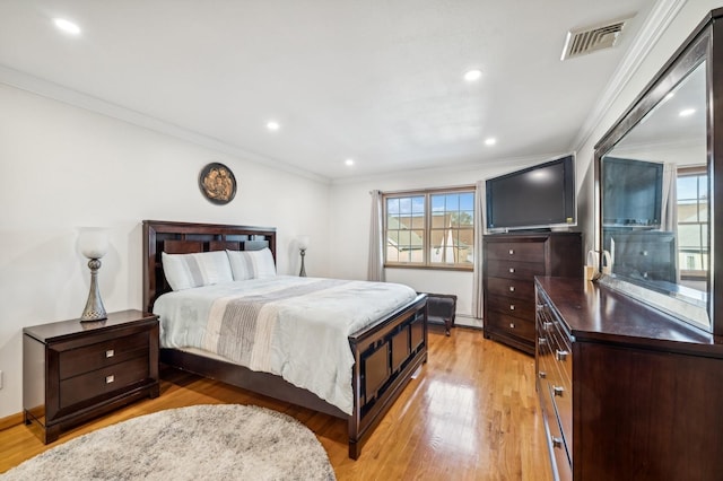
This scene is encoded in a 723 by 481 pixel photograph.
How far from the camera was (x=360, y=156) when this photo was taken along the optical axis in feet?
13.5

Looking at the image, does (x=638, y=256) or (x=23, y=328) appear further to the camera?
(x=23, y=328)

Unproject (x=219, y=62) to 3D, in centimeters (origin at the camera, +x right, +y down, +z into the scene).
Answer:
(-97, -122, 199)

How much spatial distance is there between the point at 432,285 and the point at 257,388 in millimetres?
3253

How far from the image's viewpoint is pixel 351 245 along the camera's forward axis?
5.45 meters

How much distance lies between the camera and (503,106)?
103 inches

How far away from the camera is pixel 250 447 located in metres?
1.82

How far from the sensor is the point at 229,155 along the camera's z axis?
3725 mm

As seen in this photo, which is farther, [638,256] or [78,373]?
[78,373]

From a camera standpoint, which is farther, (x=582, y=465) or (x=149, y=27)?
(x=149, y=27)

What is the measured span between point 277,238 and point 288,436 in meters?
2.98

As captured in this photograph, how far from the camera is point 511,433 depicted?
1.98 metres

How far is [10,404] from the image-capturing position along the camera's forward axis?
208 cm

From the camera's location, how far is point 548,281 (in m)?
2.31

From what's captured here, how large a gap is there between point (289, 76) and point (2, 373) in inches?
116

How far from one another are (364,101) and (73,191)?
253 centimetres

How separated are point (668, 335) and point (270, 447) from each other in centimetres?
205

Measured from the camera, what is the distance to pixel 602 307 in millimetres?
1370

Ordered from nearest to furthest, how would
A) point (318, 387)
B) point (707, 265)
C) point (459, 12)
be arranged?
point (707, 265) < point (459, 12) < point (318, 387)

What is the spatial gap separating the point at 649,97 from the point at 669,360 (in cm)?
141

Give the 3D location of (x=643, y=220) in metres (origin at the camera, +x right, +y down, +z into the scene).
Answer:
(1.55, -0.11, 1.59)

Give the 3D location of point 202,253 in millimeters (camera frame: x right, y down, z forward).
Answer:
(-1734, 142, 3160)

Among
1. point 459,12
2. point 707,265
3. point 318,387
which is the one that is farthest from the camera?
point 318,387
